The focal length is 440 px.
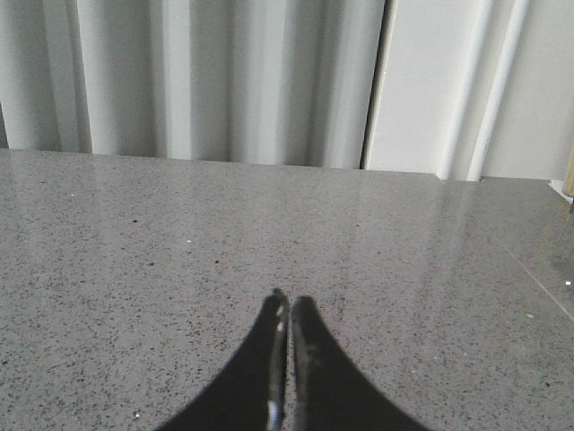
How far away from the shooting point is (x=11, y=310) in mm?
343

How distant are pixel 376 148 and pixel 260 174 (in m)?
0.19

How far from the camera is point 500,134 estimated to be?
693mm

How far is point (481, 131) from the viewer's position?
0.68m

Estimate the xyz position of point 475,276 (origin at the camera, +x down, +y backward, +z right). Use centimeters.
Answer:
(7.0, -44.4, 18.6)

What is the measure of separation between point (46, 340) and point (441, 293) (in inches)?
12.98

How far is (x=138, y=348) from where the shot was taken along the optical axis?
317mm

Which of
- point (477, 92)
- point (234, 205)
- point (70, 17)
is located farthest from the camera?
point (477, 92)

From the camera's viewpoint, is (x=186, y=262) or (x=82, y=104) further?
(x=82, y=104)

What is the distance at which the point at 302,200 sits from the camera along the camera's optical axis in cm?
57.9

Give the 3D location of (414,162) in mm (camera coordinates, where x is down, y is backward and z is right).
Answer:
(-69, -707, 200)

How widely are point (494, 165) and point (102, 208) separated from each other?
1.934 feet

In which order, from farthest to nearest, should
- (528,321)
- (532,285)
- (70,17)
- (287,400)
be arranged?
(70,17) → (532,285) → (528,321) → (287,400)

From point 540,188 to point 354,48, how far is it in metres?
0.37

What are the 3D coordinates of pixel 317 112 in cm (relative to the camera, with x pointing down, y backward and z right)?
(-14.6, -69.0, 4.2)

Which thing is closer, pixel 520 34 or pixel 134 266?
pixel 134 266

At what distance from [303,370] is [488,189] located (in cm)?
66.7

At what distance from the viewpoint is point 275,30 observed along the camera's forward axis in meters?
0.62

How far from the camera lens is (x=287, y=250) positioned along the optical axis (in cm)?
45.8

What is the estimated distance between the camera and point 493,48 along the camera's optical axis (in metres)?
0.63

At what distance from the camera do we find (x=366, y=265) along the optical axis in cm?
44.5

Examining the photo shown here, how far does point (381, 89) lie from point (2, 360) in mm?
562

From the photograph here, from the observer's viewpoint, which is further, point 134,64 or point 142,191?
point 134,64
